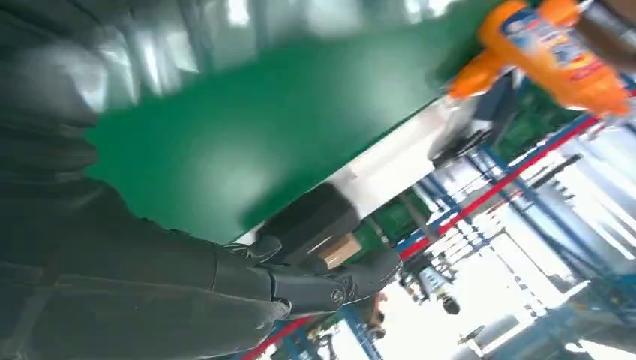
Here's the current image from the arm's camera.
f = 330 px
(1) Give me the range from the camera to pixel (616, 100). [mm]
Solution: 472mm
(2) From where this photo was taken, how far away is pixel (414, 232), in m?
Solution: 2.469m
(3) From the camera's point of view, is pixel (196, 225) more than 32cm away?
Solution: yes
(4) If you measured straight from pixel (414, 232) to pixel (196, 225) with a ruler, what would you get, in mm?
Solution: 2081mm
